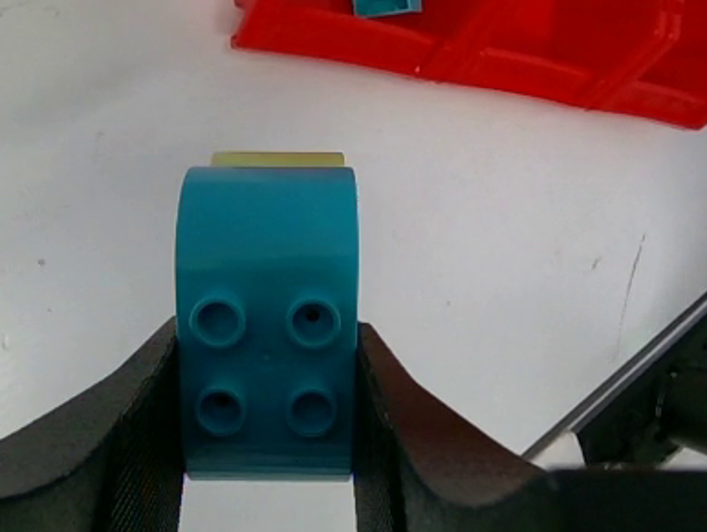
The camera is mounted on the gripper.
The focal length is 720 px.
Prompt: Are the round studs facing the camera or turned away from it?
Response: The round studs are facing the camera.

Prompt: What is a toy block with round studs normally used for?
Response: It is normally used for joining with other blocks to build things in play.

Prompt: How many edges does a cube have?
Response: A cube has twelve edges.

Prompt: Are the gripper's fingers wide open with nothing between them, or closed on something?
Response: The gripper is closed on something.

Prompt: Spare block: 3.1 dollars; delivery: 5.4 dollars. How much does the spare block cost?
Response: 3.1 dollars

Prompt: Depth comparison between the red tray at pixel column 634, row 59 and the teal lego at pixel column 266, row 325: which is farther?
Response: The red tray

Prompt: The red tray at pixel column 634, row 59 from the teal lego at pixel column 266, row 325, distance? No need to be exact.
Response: 37cm

